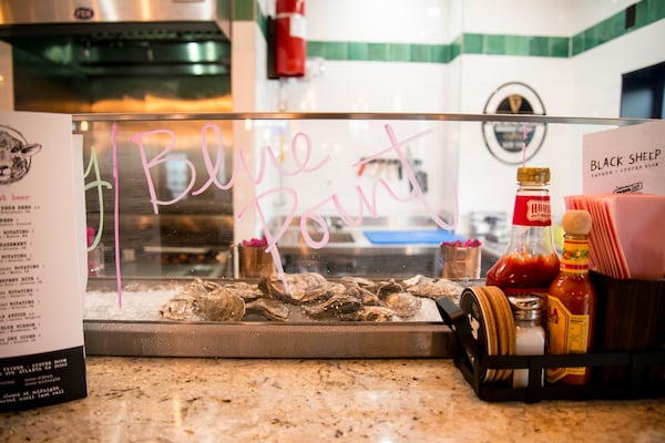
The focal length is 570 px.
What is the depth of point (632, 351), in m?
0.617
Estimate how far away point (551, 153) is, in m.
0.822
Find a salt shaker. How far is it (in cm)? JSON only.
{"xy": [527, 332], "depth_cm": 61.0}
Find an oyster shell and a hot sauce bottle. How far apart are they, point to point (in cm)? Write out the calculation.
Oyster shell: pixel (204, 304), depth: about 73.6 cm
Hot sauce bottle: pixel (571, 301), depth: about 60.3 cm
Offset in the image plane: about 41.7 cm
Depth offset = 73.6 - 60.3 = 13.3 cm
Total distance = sqrt(offset in the image plane^2 + depth offset^2) = sqrt(41.7^2 + 13.3^2) = 43.8 cm
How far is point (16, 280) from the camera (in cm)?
59.2
